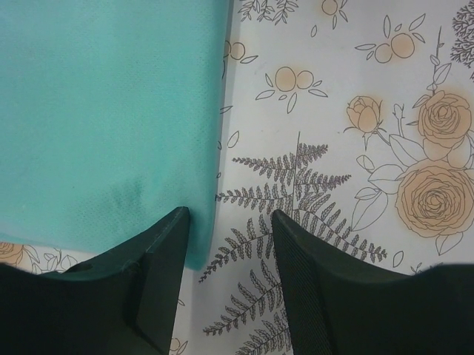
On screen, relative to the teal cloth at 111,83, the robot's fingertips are lower.
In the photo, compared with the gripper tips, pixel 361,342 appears lower.
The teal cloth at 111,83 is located 3.7 in from the end effector's fingertips.
